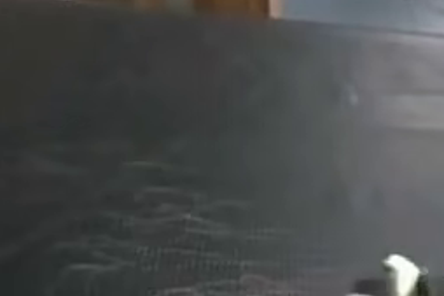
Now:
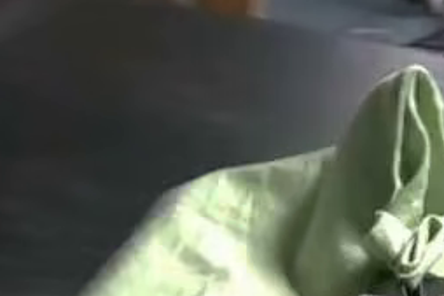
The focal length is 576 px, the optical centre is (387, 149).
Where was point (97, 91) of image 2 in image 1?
[3, 255]
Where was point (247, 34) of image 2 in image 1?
[278, 54]
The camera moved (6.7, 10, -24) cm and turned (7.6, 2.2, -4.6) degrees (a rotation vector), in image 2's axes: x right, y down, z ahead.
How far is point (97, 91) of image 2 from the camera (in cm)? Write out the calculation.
In image 1: (3, 255)
Lens distortion: too large to triangulate
Estimated depth: about 44.5 cm
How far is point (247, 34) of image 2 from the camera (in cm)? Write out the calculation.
In image 1: (278, 54)
Lens distortion: small
Without the rotation = (278, 54) rotated by (-7.6, -2.2, 4.6) degrees = (261, 122)
Parallax in y = 122 - 34 = 88 px
Pixels from centre = 122 - 149 = -27 px
Depth = (focal length * move down - pixels from centre * move ahead) / parallax = (576 * 10 - (-27) * (-24)) / 88 = (5760 - 648) / 88 = 5112 / 88 = 58.1 cm
